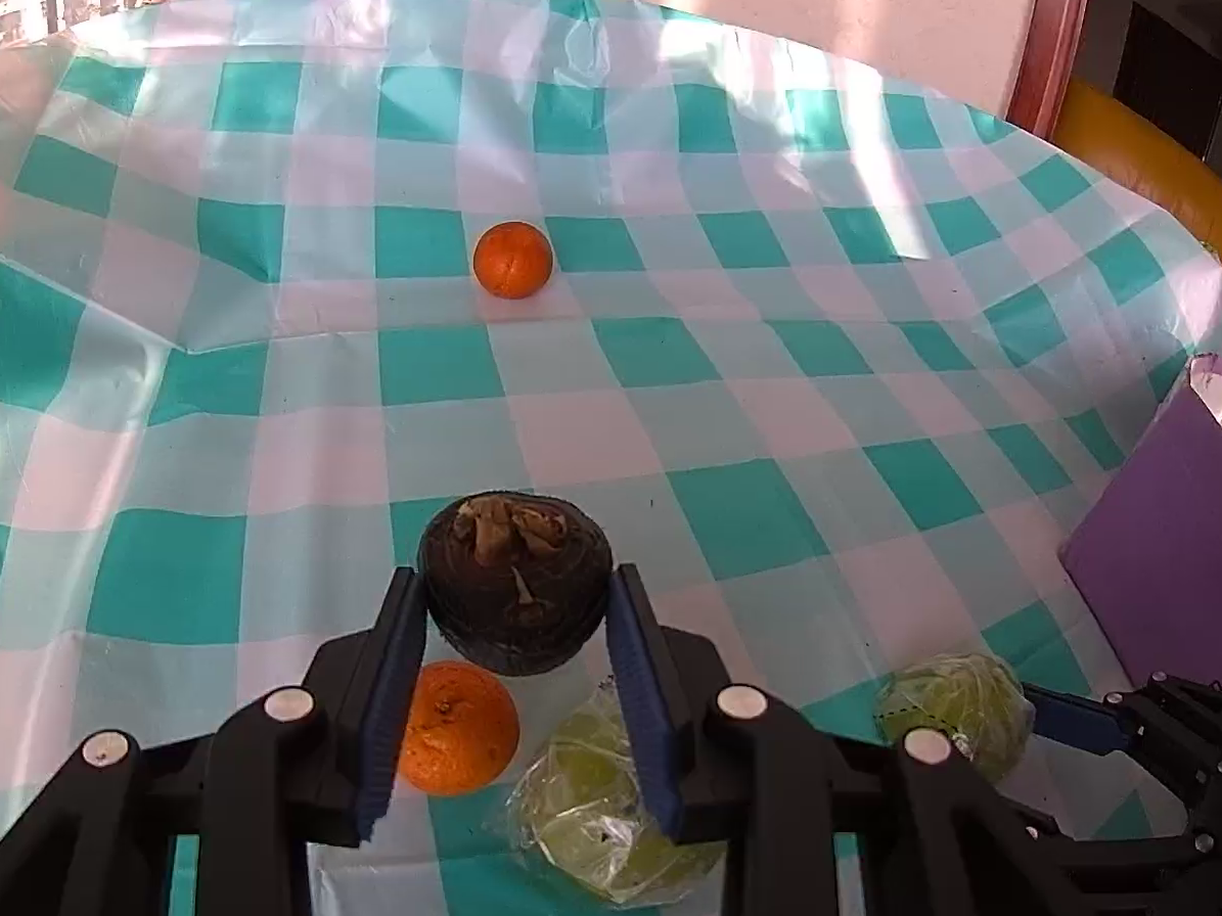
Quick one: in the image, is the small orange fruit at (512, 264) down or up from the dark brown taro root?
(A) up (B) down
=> (A) up
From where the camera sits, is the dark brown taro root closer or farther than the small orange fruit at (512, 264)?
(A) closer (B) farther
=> (A) closer
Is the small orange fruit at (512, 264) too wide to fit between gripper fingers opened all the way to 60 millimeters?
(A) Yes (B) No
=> (B) No
